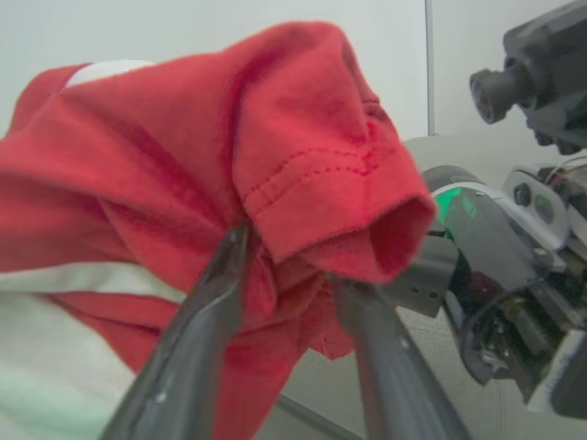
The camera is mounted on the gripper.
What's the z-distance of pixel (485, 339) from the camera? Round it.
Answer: Roughly 5 inches.
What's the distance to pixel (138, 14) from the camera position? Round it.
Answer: About 21 inches from the camera.
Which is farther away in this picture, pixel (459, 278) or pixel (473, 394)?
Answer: Pixel (473, 394) is further away.
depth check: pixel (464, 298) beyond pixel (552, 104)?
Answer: Yes
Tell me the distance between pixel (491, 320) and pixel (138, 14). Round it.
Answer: approx 26 inches
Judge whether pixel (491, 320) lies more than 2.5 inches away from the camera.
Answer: Yes
